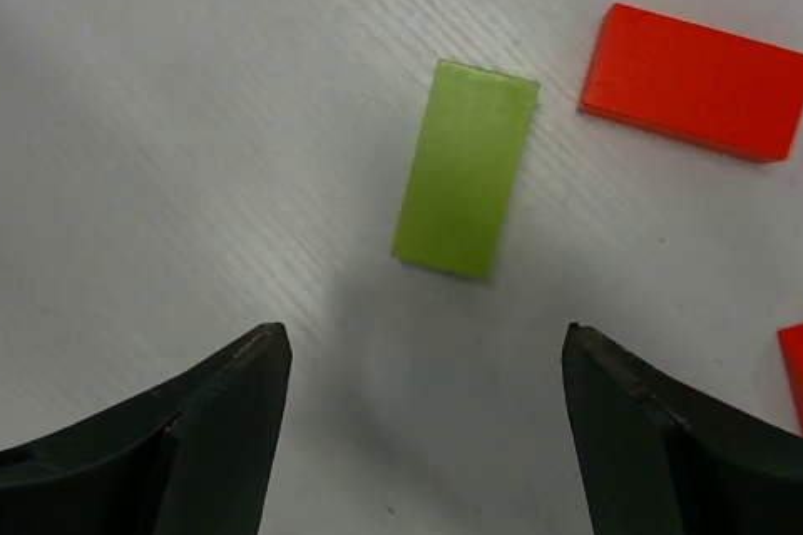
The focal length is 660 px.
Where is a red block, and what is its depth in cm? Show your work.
Location: (708, 87)
Edges: (593, 55), (800, 113)
Apparent size = √((800 − 593)² + (113 − 55)²) = 215 px
Real size ≈ 5.0 cm
Distance = focal length × real size / apparent size = 660 × 5.0 / 215 = 15.3 cm
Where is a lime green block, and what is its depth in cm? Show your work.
Location: (479, 112)
Edges: (439, 267), (489, 73)
Apparent size = √((489 − 439)² + (267 − 73)²) = 200 px
Real size ≈ 4.9 cm
Distance = focal length × real size / apparent size = 660 × 4.9 / 200 = 16.2 cm
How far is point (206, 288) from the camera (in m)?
0.181
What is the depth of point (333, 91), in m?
0.172
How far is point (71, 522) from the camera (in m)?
0.061
